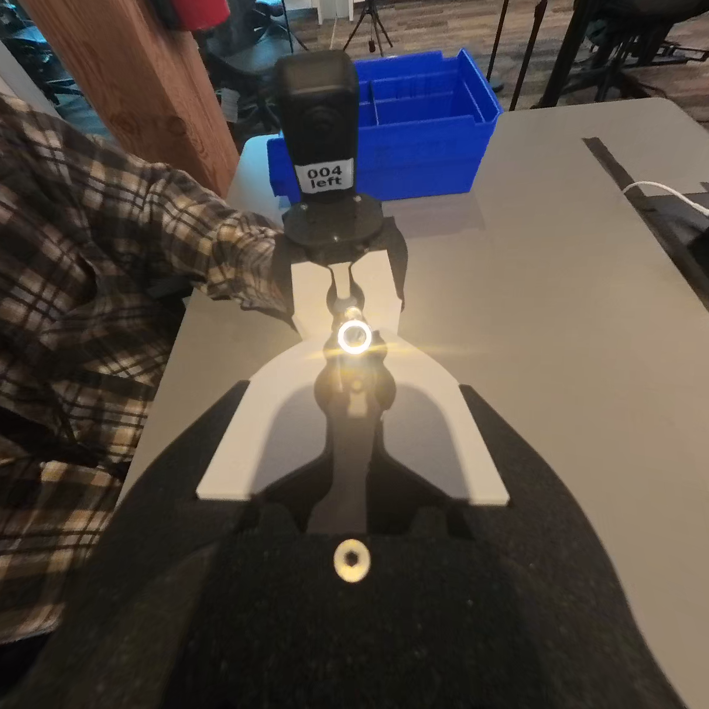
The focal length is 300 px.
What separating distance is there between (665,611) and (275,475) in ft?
0.983

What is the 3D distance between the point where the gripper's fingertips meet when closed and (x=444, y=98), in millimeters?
559

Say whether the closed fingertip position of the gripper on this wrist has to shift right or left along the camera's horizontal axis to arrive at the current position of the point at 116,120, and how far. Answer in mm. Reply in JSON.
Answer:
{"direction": "left", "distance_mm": 456}

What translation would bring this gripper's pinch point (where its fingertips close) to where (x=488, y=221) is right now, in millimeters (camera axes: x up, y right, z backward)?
(172, 183, -262)

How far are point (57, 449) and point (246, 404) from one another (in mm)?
288

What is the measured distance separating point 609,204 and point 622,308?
182mm

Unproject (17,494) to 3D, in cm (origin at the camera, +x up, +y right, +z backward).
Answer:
(-11.1, -26.7, -23.6)

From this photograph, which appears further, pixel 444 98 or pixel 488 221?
pixel 444 98

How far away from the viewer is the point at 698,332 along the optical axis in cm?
29.7

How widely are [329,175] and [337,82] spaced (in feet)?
0.197

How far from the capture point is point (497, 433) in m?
0.078

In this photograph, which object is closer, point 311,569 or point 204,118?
point 311,569

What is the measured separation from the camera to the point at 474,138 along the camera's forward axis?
1.201ft

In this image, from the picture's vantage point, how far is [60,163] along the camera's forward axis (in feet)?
0.942

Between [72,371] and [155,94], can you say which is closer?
[72,371]

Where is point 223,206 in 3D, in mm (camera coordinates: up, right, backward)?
(181, -160, -363)

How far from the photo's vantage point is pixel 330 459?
73 mm

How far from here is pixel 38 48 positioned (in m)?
2.484

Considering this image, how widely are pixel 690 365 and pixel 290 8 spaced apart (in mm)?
5073

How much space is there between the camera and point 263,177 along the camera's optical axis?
0.506 meters

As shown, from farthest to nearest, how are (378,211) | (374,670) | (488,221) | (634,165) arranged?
(634,165) > (488,221) > (378,211) > (374,670)

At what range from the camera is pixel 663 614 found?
19.9 centimetres

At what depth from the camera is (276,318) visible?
0.355 metres

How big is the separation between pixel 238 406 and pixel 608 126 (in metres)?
0.726

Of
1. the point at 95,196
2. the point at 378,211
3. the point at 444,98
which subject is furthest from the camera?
the point at 444,98

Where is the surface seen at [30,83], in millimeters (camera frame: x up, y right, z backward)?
(1408, -1684, -1544)

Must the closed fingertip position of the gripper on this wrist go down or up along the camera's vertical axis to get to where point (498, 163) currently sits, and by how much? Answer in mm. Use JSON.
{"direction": "up", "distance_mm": 293}
